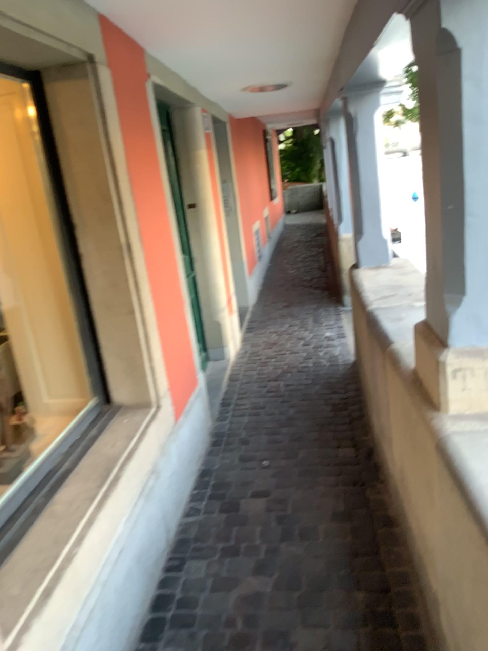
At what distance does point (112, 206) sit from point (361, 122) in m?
1.95

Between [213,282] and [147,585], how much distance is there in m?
2.61

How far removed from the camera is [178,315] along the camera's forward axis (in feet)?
9.18

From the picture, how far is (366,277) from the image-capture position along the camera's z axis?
10.8ft

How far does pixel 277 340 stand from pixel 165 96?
7.10 feet

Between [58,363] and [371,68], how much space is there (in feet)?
6.80

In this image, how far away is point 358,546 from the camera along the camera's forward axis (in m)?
2.08

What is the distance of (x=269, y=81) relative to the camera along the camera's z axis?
3.84 metres

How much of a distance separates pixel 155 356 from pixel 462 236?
138 centimetres

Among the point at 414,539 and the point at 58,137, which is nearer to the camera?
the point at 414,539

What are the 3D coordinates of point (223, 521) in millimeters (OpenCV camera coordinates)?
(-93, 860, 2338)

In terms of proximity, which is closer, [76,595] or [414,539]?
[76,595]

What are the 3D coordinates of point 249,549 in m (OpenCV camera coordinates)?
(0.02, 0.90, 2.14)

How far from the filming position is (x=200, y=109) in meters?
4.26

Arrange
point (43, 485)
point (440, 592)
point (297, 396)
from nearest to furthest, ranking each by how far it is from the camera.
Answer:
point (440, 592) < point (43, 485) < point (297, 396)

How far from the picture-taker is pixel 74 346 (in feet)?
7.78

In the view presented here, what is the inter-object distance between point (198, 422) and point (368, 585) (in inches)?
52.3

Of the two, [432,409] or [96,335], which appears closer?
[432,409]

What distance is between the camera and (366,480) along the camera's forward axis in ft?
8.26

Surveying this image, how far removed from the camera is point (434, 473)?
142 centimetres

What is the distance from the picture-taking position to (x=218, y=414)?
3.41 metres

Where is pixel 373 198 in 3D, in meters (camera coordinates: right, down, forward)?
(0.84, -0.82, 3.50)

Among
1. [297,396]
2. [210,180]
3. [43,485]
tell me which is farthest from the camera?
[210,180]
